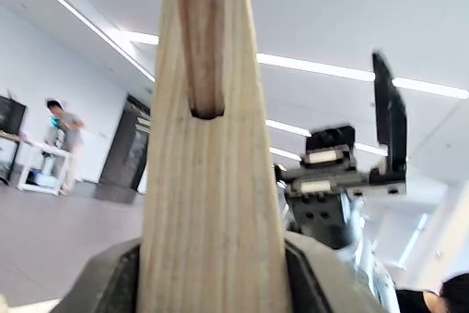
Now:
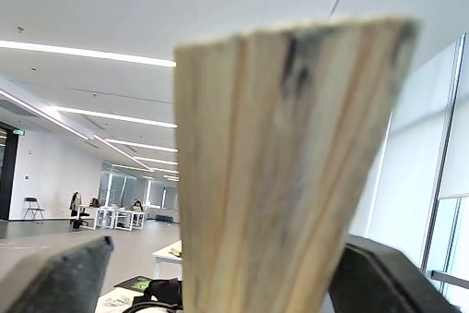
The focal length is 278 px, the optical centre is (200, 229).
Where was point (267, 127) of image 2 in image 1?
moved
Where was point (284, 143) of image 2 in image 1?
moved
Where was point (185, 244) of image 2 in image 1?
moved
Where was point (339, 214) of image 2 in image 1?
moved
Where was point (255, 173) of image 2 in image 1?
moved
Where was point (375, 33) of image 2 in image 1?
moved
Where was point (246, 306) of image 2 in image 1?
moved
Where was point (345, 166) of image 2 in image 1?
moved
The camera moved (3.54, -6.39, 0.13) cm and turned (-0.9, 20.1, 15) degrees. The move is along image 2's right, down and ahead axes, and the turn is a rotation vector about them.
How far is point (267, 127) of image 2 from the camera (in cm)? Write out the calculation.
In image 1: it moved, so can't triangulate
Estimated depth ≈ 4.9 cm
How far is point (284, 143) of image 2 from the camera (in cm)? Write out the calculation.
In image 1: it moved, so can't triangulate
Estimated depth ≈ 4.7 cm
